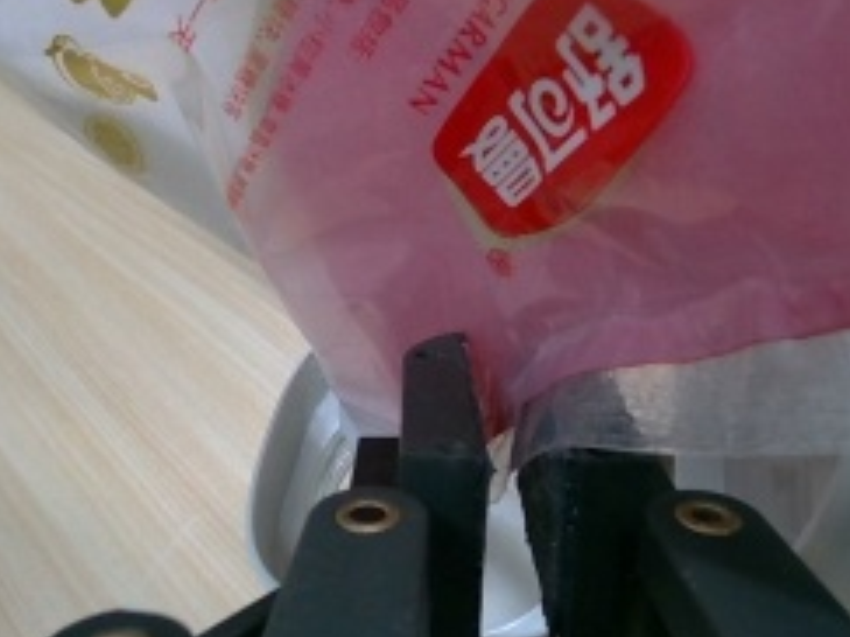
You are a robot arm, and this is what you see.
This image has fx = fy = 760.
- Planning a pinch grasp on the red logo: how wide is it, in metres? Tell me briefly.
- The true width of the red logo is 0.016m.
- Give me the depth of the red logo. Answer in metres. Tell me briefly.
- From the viewpoint of this photo, the red logo is 0.072m away.
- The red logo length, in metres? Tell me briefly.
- Lengthwise, the red logo comes in at around 0.026m.
